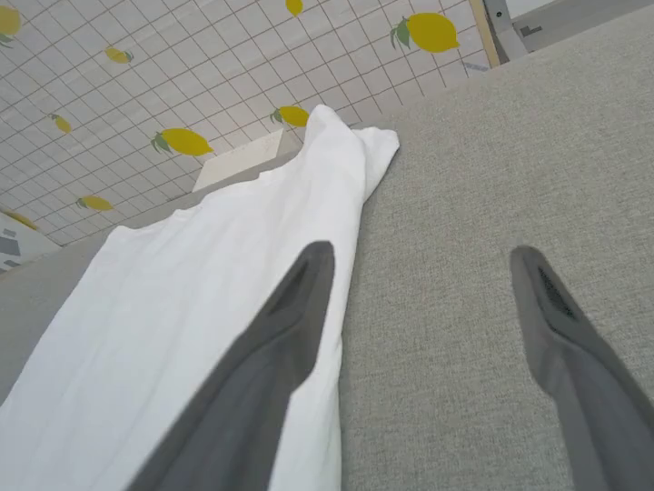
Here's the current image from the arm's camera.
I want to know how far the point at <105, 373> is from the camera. approximately 351 millimetres
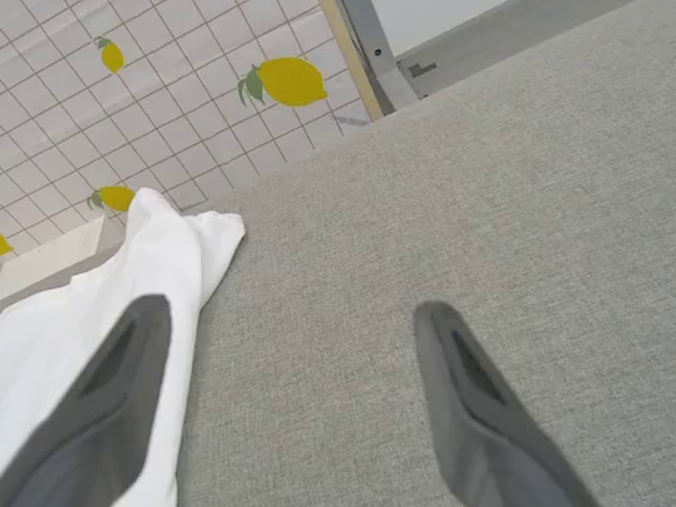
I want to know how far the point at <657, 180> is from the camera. approximately 283 millimetres
